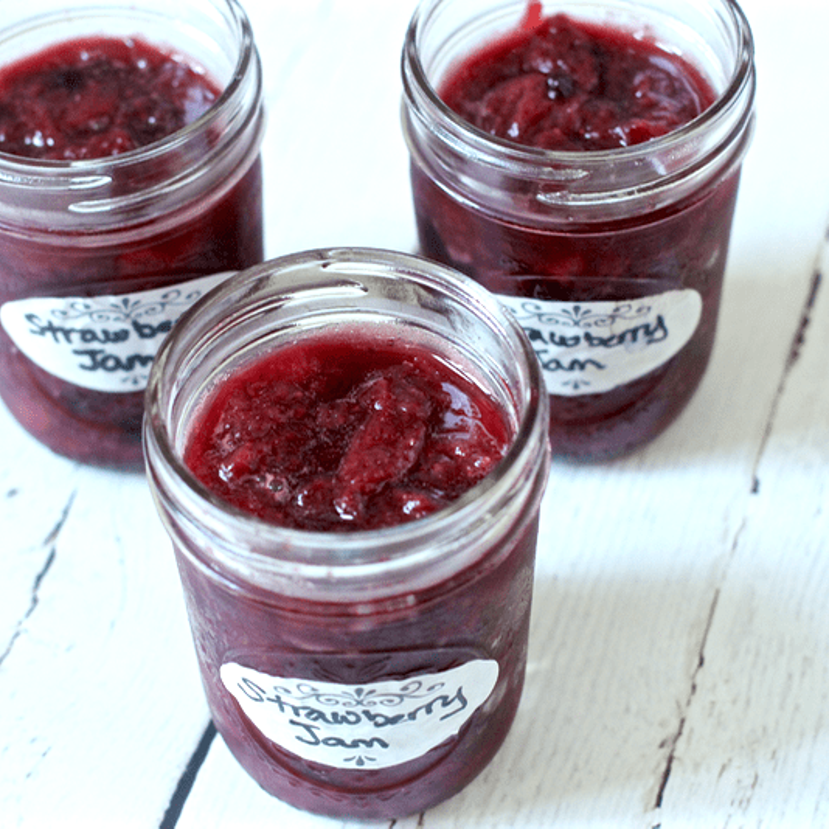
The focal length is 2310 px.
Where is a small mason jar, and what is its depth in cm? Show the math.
Location: (354, 603)
Edge pixels: (336, 253), (373, 817)
Size in the image = √((373 - 336)² + (817 - 253)²) = 565 px
Real size ≈ 10.8 cm
Depth = focal length · real size / size in the image = 2310 · 10.8 / 565 = 44.2 cm
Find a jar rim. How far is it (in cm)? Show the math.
Location: (357, 544)
Edge pixels: (146, 457), (547, 450)
Size in the image = √((547 - 146)² + (457 - 450)²) = 401 px
Real size ≈ 7.2 cm
Depth = focal length · real size / size in the image = 2310 · 7.2 / 401 = 41.5 cm
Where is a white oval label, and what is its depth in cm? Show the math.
Location: (362, 713)
Edge pixels: (247, 716), (489, 694)
Size in the image = √((489 - 247)² + (716 - 694)²) = 243 px
Real size ≈ 4.7 cm
Depth = focal length · real size / size in the image = 2310 · 4.7 / 243 = 44.7 cm
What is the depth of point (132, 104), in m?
0.518
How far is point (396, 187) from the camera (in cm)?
60.2
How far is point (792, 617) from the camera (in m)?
0.516
